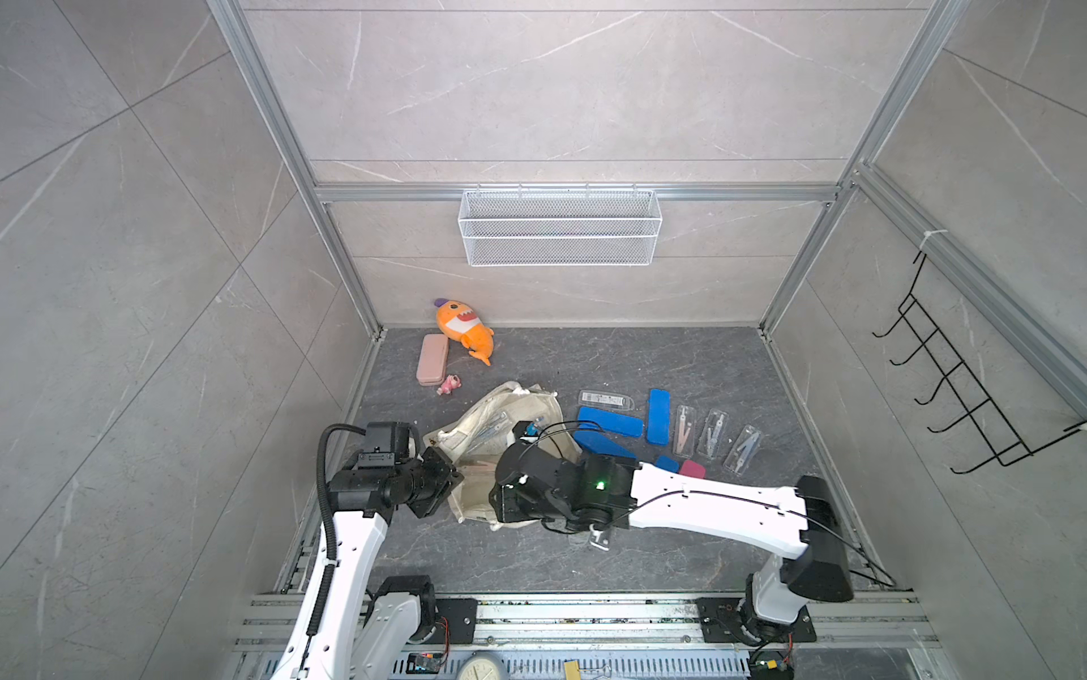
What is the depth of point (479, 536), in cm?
85.0
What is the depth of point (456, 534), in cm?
85.6
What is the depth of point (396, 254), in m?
1.078
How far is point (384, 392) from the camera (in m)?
1.084
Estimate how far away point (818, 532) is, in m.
0.414
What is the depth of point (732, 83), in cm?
78.5
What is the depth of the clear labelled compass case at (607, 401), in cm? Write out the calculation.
Physical size ≈ 13.9 cm
Edge pixels: (580, 401), (634, 401)
Size in the image = 634 − 580 = 54 px
Focal length ≈ 410 px
Distance from the camera = focal length × physical size / size in the image = 410 × 13.9 / 54 = 105.5 cm
